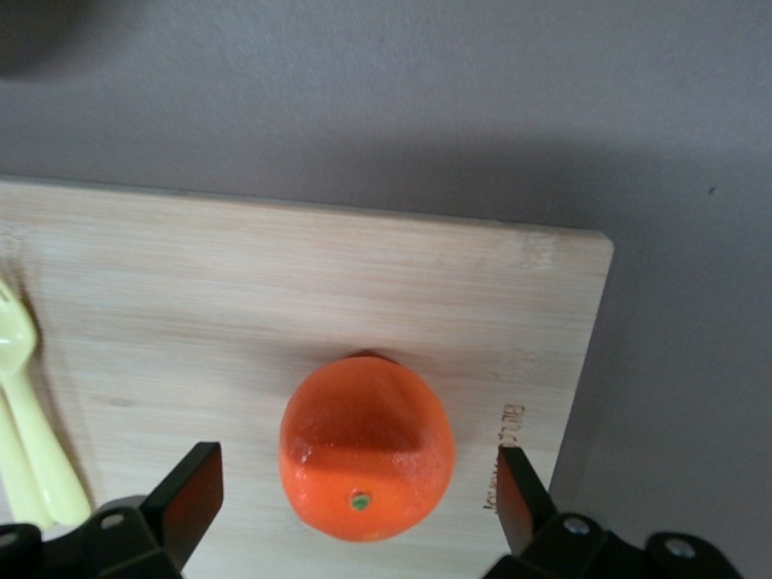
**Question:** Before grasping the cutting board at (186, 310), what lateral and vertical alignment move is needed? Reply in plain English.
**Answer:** Just 8.4 centimeters to the left and 5.0 centimeters up.

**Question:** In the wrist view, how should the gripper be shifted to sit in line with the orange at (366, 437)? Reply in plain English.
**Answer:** 0.1 centimeters to the right and 0.8 centimeters up in the gripper's own frame.

